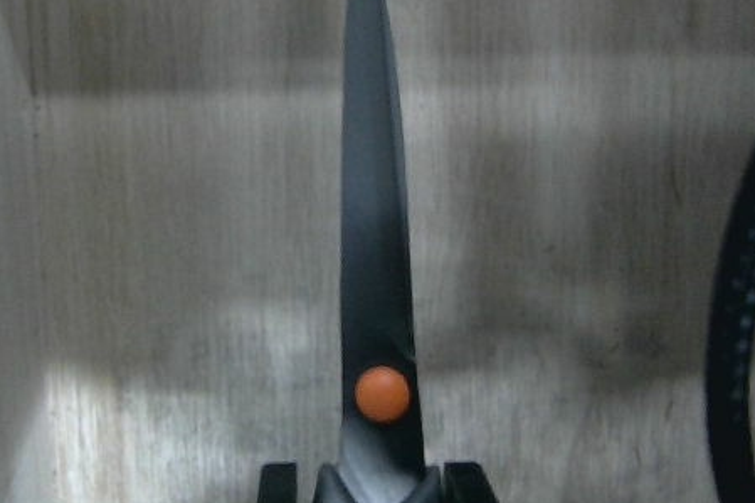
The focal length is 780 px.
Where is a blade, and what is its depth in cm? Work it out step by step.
Pixel: (382, 463)
Opposite edges: (342, 231), (407, 231)
Apparent span = 407 − 342 = 65 px
True span ≈ 1.2 cm
Distance from the camera = focal length × true span / apparent span = 780 × 1.2 / 65 = 14.4 cm
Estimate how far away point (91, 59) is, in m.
0.163
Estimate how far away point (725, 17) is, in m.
0.166
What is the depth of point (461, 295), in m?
0.172
